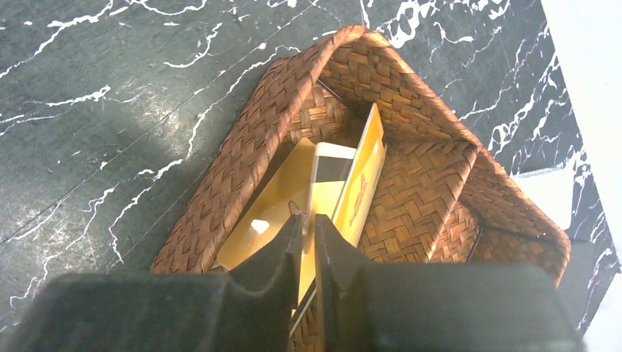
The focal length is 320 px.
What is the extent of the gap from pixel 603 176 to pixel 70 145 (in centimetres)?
59.3

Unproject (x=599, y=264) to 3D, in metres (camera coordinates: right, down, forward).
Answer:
(0.433, 0.128, 0.473)

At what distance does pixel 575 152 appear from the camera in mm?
399

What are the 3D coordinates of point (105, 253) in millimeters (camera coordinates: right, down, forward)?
(-110, 39, 168)

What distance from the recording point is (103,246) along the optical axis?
16.7 cm

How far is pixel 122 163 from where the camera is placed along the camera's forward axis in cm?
16.7

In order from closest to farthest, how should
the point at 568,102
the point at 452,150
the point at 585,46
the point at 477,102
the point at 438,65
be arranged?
the point at 452,150 < the point at 438,65 < the point at 477,102 < the point at 585,46 < the point at 568,102

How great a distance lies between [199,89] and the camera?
181mm

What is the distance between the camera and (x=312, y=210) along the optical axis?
5.59 inches

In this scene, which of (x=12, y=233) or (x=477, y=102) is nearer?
(x=12, y=233)

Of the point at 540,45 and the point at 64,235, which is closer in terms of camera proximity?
the point at 64,235

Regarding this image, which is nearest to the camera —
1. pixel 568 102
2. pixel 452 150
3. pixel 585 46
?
pixel 452 150

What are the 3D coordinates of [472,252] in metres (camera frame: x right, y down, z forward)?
(0.159, 0.072, 0.311)

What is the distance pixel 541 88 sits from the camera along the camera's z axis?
348 millimetres

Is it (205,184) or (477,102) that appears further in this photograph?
(477,102)

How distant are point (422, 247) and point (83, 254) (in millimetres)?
181

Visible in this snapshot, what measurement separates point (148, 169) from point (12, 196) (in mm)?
59

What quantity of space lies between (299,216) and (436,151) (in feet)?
0.386

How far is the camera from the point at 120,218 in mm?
169

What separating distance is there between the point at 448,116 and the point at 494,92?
0.180 meters

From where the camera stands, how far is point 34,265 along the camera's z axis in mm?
154

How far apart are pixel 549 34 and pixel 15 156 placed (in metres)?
0.466

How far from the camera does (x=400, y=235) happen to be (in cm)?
19.4
